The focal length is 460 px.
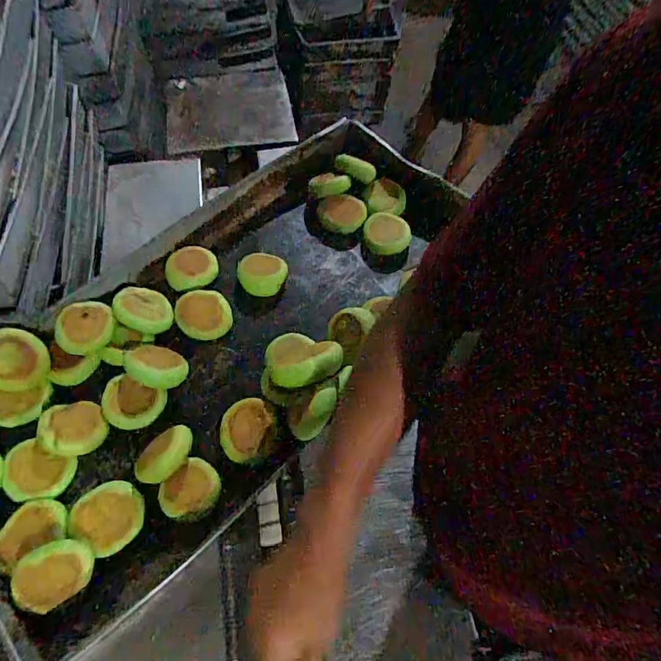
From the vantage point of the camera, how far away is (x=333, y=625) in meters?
0.521

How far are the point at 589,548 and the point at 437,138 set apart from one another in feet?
2.080

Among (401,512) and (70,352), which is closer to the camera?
(401,512)

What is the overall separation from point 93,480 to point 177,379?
163 millimetres

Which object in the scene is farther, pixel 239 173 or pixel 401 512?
pixel 239 173

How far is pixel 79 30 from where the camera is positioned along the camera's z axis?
0.848m

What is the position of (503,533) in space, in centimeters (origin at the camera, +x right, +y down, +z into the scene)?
(20.1, 23.6, 53.7)

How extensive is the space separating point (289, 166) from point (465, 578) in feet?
2.152

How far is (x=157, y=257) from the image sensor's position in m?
0.701

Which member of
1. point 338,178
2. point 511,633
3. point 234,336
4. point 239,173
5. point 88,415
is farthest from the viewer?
point 239,173

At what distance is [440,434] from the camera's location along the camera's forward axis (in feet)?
1.903

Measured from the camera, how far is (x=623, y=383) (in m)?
0.525

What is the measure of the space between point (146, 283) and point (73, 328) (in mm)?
126

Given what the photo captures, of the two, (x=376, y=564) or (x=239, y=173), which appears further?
(x=239, y=173)

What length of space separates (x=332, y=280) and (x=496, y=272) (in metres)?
0.260

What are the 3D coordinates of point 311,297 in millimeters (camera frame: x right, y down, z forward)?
(-29, -50, 707)

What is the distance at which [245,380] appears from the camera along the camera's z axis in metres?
0.648

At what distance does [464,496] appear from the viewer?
0.560m

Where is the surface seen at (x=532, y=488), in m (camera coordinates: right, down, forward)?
(0.238, 0.186, 0.545)

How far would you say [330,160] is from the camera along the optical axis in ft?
2.629

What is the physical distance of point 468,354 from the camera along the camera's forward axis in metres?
0.579

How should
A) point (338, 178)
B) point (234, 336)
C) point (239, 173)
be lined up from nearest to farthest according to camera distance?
point (234, 336)
point (338, 178)
point (239, 173)

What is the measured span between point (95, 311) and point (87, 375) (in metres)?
0.089
